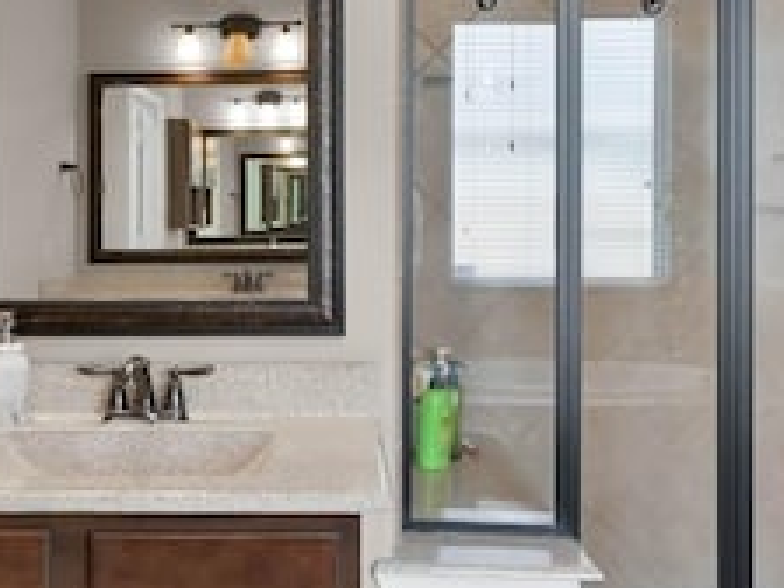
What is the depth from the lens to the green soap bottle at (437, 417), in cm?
239.1
